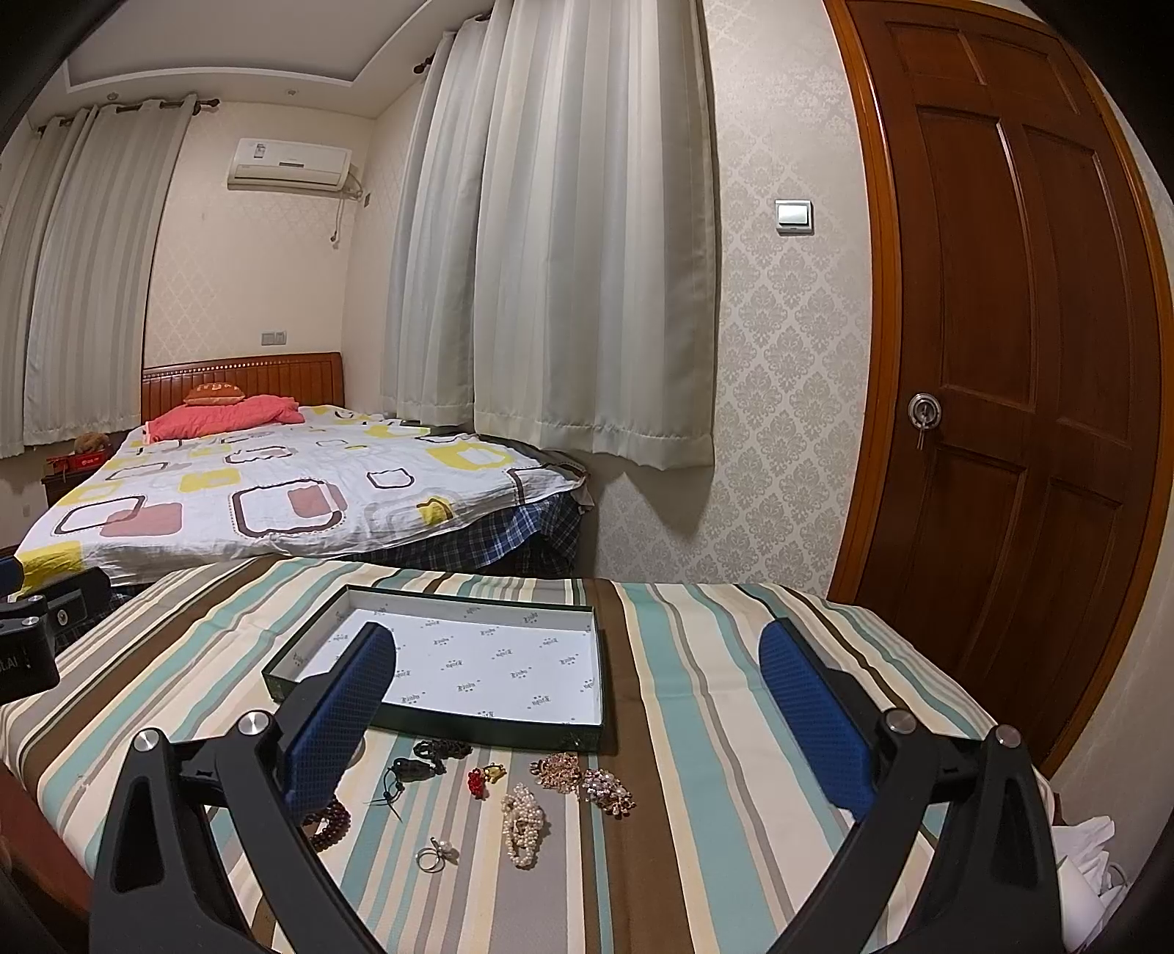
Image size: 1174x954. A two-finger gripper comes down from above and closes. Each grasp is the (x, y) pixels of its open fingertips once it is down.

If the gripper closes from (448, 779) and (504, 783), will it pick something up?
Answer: Yes

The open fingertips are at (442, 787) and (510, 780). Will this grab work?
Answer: Yes

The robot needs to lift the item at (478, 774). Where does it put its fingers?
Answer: [[456, 781], [496, 786]]

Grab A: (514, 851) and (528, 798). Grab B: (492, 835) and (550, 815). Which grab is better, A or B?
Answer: B

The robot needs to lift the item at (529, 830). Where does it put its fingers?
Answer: [[486, 829], [555, 818]]

